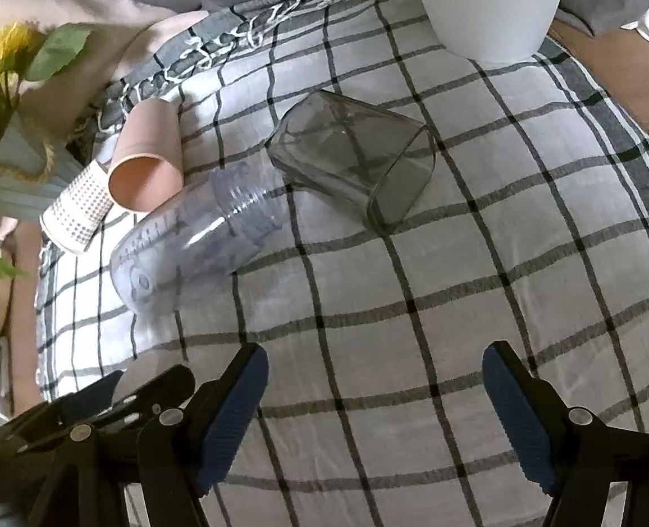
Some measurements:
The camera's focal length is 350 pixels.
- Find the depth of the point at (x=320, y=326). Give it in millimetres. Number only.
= 220
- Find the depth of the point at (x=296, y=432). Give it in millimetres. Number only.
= 205
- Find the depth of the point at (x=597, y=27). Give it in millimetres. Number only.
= 200
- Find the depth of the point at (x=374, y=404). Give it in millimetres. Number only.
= 194
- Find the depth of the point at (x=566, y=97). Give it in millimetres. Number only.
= 202
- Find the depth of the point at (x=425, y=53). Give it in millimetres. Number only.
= 261
